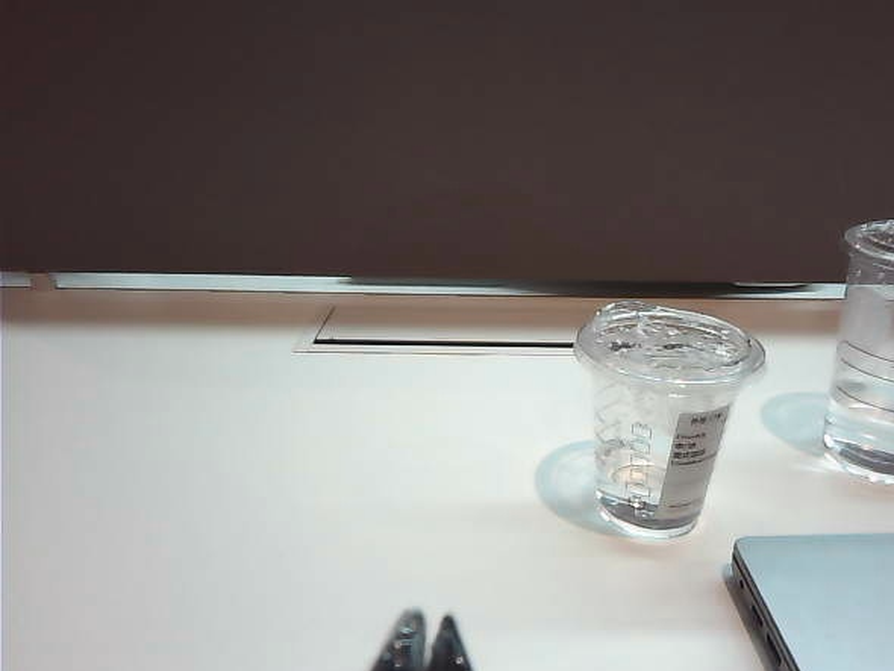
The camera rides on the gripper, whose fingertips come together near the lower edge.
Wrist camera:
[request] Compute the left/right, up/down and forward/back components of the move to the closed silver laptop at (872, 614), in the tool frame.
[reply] You'd move 172 millimeters to the right, 163 millimeters down and 149 millimeters forward.
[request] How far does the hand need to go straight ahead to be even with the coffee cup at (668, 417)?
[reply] Around 220 millimeters to go.
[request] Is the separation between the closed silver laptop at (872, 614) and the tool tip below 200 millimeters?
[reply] no
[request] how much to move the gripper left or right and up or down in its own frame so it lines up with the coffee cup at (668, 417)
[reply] The alignment correction needed for the coffee cup at (668, 417) in the gripper's frame is 91 millimeters to the right and 107 millimeters down.
